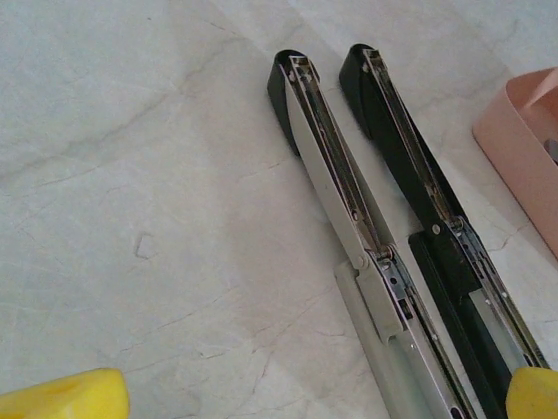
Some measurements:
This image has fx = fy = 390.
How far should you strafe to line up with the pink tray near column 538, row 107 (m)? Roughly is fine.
Something like 0.21 m right.
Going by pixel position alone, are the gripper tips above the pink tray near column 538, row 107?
No.
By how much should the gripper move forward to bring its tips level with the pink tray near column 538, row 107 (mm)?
About 314 mm.
